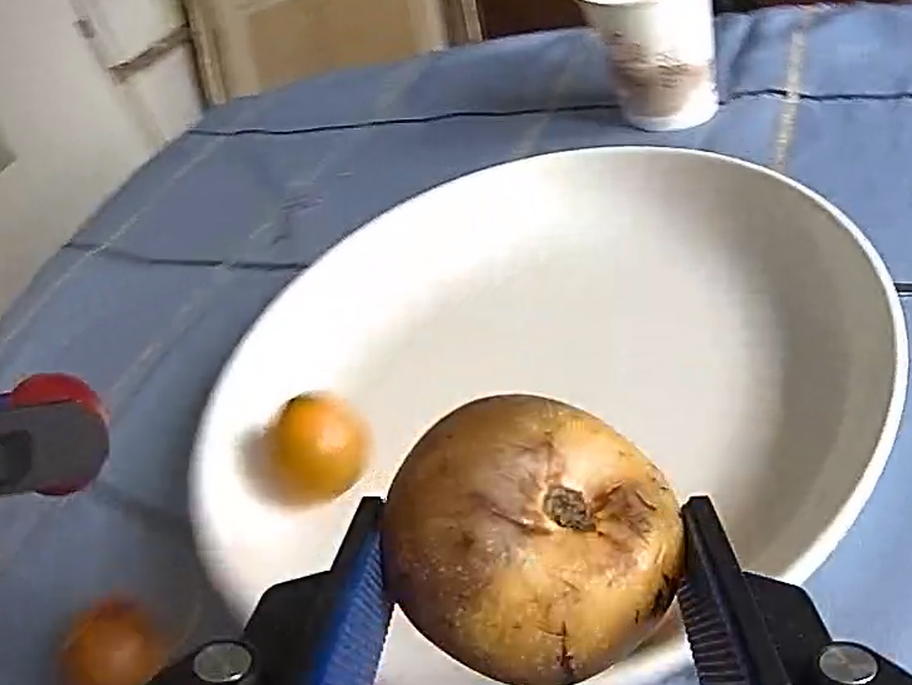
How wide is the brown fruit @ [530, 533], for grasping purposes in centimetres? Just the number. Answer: 4.4
